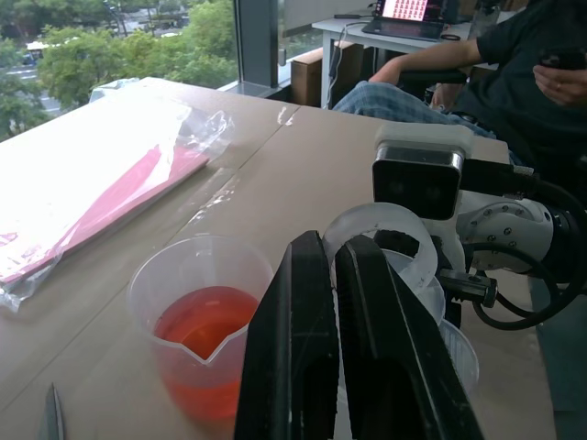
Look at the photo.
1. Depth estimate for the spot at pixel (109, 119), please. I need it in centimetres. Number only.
64.2
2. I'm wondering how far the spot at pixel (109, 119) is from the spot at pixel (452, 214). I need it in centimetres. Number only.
64.4
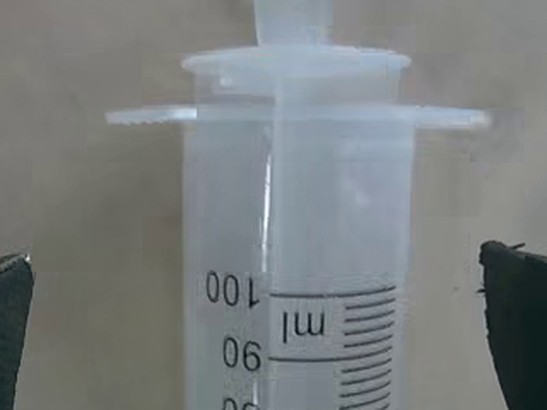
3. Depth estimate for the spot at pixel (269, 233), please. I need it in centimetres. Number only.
10.9
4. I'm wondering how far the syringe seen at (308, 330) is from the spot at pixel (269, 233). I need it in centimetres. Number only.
1.7
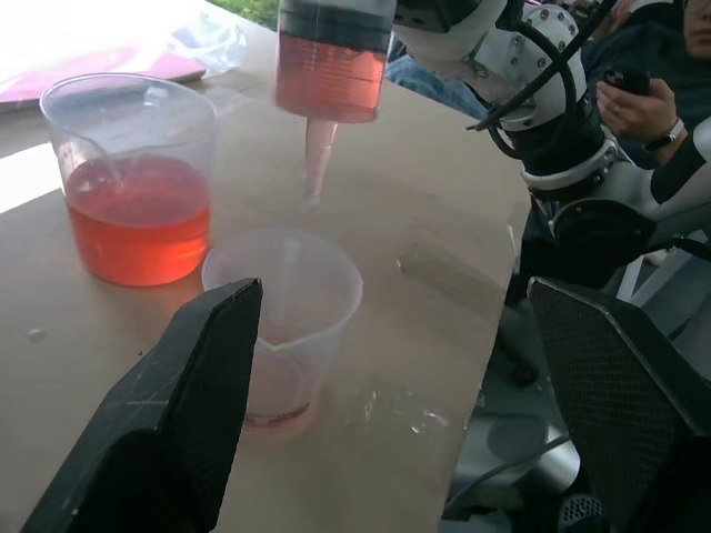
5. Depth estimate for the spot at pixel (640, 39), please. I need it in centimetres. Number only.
94.3
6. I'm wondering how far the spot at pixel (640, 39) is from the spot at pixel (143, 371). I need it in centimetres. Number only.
117.6
